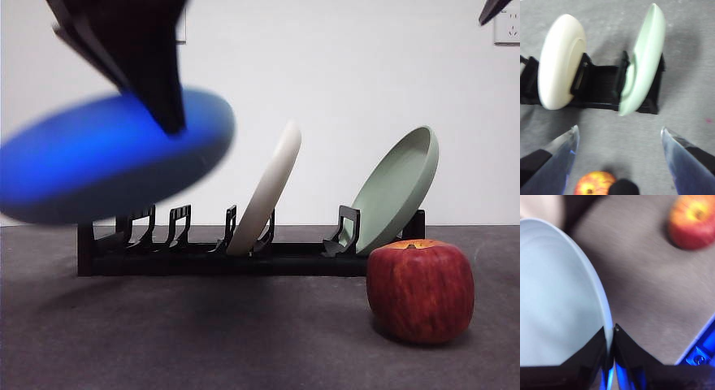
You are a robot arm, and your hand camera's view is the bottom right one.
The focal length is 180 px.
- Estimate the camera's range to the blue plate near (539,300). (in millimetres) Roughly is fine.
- approx. 198 mm
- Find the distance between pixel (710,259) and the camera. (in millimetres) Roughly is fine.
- approx. 278 mm
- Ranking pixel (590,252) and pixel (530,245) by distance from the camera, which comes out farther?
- pixel (590,252)
